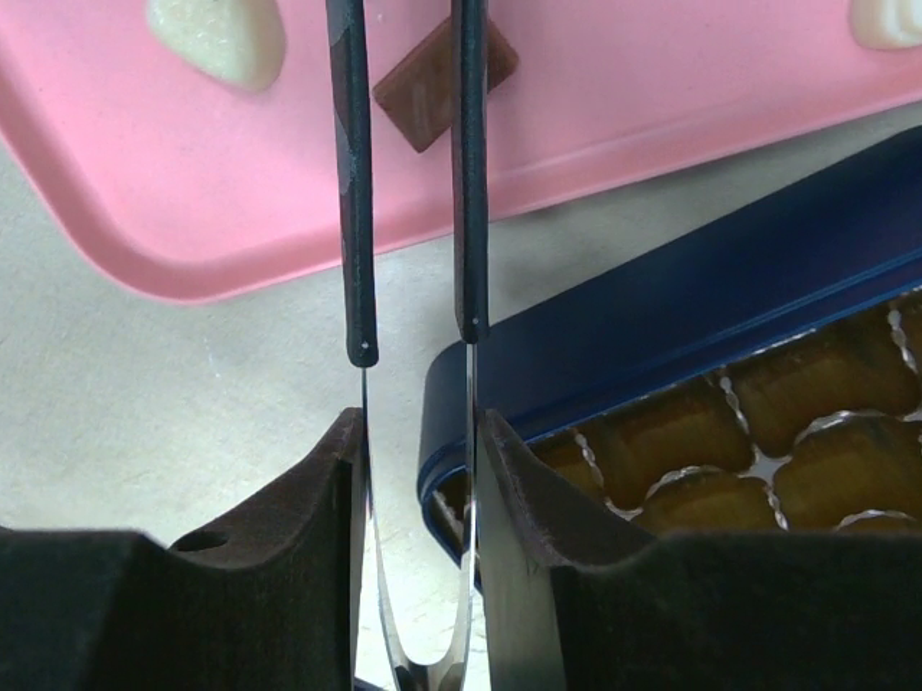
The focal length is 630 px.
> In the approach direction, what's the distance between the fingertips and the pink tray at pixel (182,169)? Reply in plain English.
The along-axis distance from the fingertips to the pink tray works out to 8 centimeters.
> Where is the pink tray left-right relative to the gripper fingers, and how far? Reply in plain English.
The sideways correction needed to align the end effector with the pink tray is 7 centimeters left.
